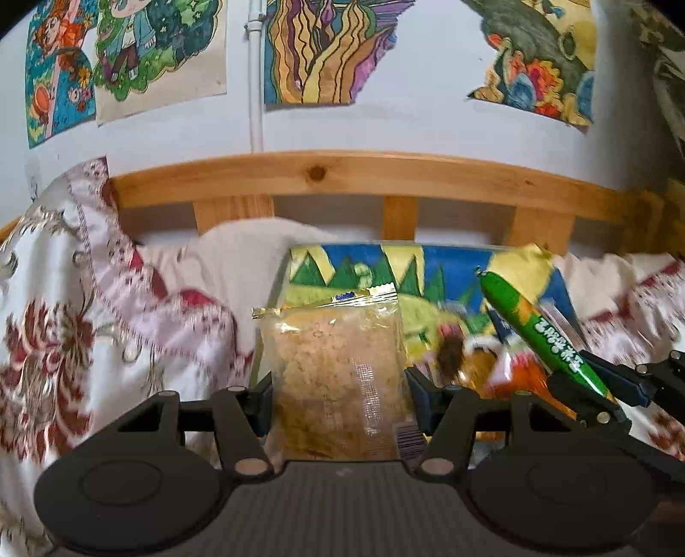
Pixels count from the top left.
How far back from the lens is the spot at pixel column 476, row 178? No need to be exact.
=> Measured from the camera, the spot at pixel column 476, row 178 is 36 centimeters away.
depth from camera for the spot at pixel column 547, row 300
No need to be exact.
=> The spot at pixel column 547, row 300 has a depth from the camera of 34 centimeters.
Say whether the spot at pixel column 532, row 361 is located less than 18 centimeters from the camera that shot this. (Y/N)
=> N.
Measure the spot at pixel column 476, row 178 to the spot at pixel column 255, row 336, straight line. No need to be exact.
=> The Euclidean distance from the spot at pixel column 476, row 178 to the spot at pixel column 255, row 336 measures 33 centimeters.
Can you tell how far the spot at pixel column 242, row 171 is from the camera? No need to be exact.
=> In this image, the depth of the spot at pixel column 242, row 171 is roughly 37 centimeters.
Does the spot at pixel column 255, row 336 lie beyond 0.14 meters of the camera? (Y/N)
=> Y.
